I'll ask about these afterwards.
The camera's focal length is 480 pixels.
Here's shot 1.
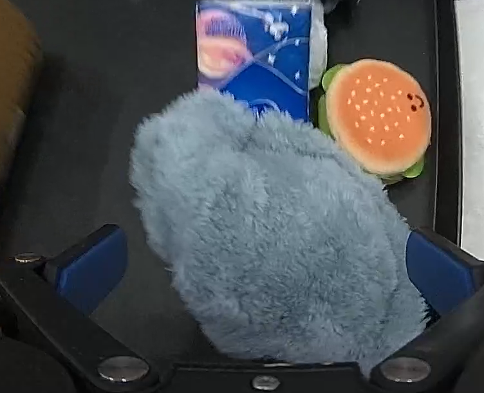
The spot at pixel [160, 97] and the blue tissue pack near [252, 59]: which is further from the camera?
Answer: spot at pixel [160, 97]
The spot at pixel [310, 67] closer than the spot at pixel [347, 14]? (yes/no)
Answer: Yes
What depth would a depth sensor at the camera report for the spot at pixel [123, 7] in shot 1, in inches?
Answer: 11.3
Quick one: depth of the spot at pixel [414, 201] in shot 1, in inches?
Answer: 8.6
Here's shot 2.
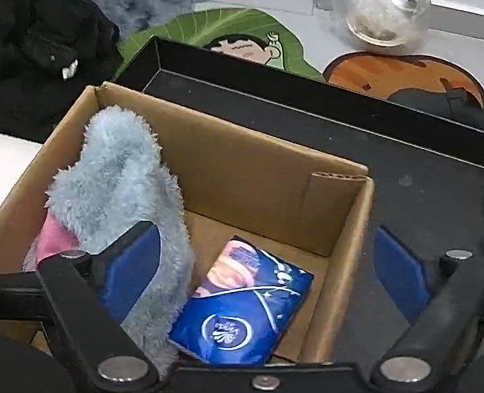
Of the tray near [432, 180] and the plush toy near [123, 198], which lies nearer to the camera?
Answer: plush toy
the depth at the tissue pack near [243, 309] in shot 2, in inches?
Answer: 9.8
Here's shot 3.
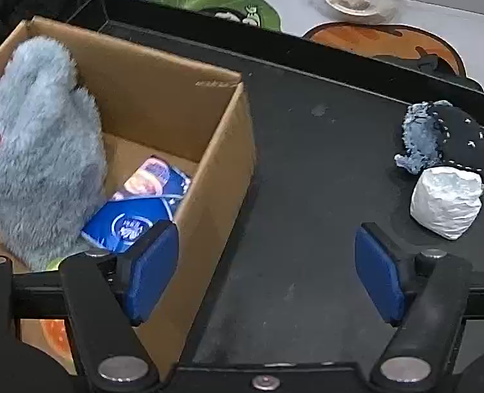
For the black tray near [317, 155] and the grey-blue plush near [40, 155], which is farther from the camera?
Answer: black tray
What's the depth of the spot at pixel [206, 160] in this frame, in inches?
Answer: 8.8
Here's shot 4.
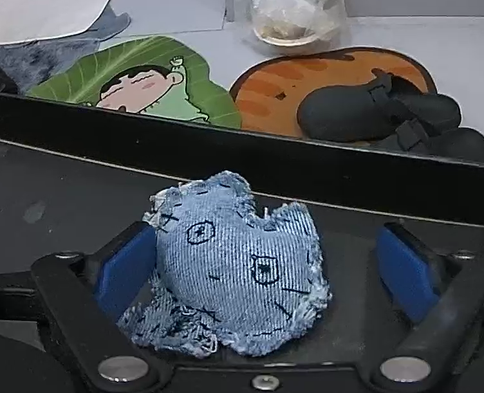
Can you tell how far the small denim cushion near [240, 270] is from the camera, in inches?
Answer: 5.3
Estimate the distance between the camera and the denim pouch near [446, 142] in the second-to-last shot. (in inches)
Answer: 11.6
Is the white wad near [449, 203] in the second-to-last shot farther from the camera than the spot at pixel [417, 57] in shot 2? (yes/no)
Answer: No
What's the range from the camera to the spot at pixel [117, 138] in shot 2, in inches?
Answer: 8.4
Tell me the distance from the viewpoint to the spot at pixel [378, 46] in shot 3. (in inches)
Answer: 41.6
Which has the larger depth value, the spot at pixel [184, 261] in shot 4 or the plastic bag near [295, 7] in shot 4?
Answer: plastic bag near [295, 7] in shot 4
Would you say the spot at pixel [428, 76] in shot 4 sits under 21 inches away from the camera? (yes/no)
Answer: No
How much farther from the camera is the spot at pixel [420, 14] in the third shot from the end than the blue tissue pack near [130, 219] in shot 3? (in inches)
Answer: 28.9
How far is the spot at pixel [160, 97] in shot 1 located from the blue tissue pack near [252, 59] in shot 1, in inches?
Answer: 3.0
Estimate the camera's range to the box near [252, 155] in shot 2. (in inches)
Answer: 9.4
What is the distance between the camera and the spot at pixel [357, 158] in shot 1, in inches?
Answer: 7.9
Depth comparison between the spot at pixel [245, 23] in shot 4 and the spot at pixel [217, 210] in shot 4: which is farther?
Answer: spot at pixel [245, 23] in shot 4
